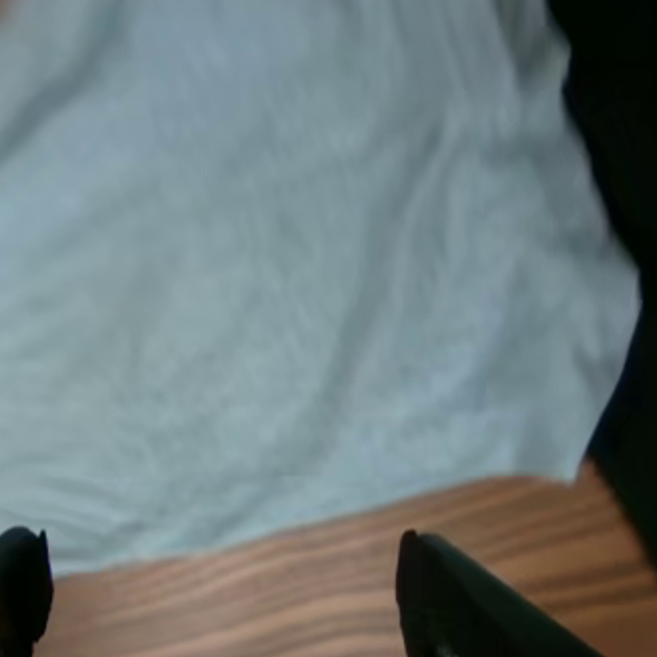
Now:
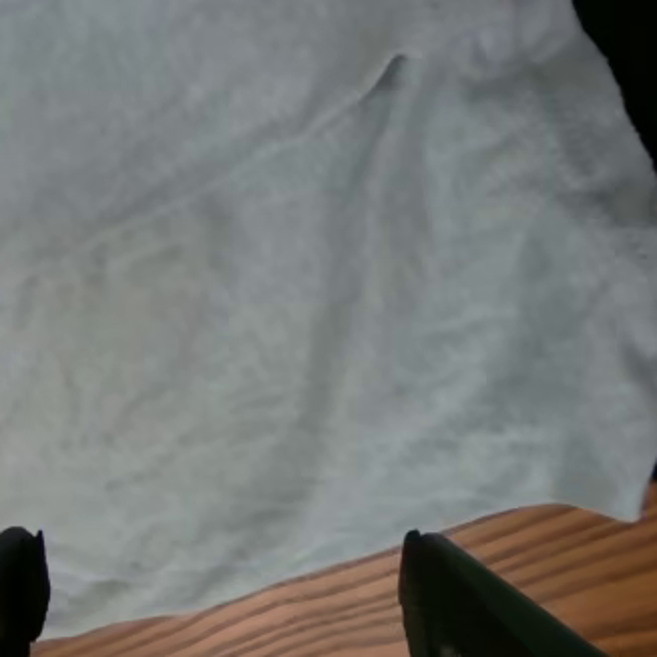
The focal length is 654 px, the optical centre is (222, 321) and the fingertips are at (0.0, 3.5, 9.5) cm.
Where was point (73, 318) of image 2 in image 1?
[148, 292]
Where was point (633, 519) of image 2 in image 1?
[572, 485]
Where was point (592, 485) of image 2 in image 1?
[543, 454]
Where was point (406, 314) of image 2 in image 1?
[420, 313]
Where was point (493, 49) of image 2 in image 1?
[505, 128]
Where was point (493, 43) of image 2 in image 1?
[505, 124]
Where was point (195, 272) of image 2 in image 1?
[257, 264]
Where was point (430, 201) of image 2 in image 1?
[449, 230]
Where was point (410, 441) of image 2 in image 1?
[409, 415]
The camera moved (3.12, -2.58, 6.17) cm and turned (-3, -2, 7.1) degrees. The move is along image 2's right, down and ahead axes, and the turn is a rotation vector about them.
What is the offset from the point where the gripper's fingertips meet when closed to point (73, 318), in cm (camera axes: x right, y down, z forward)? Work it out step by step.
Match in image 1: (148, 292)
Lens distortion: small
With the camera's turn undone = (148, 292) rotated by (3, 2, -7.1) degrees = (166, 266)
Disparity in x = 166 − 73 = 93 px
Pixels from centre = 166 − 222 = -56 px
Depth = (focal length × move right − pixels from centre × move ahead) ÷ disparity = (654 × 3.12 − (-56) × 6.17) ÷ 93 = (2040.48 − (-345.52)) ÷ 93 = 2386 ÷ 93 = 25.7 cm
Right of the camera = (x − centre x) × depth ÷ focal length = (73 − 222) × 25.7 ÷ 654 = -5.9 cm
Down from the camera = (y − centre y) × depth ÷ focal length = (318 − 321) × 25.7 ÷ 654 = -0.1 cm
From the fingertips = (right, down, depth) − fingertips = (-5.9, -0.1, 25.7) − (0.0, 3.5, 9.5) = (-5.9, -3.6, 16.2) cm
Would closing now pinch that exact spot? no
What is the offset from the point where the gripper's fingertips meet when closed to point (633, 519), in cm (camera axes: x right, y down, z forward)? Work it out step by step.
Match in image 1: (572, 485)
Lens distortion: small
With the camera's turn undone = (572, 485) rotated by (3, 2, -7.1) degrees = (614, 406)
Disparity in y = 406 − 519 = -113 px
Pixels from centre = 406 − 321 = 85 px
Depth = (focal length × move down − pixels from centre × move ahead) ÷ disparity = (654 × (-2.58) − 85 × 6.17) ÷ (-113) = (-1687.32 − 524.45) ÷ (-113) = -2211.77 ÷ (-113) = 19.6 cm
Right of the camera ≈ 12.5 cm
Down from the camera ≈ 6.0 cm
From the fingertips = (right, down, depth) − fingertips = (12.5, 6.0, 19.6) − (0.0, 3.5, 9.5) = (12.5, 2.5, 10.1) cm
Would closing now pinch that exact spot? no
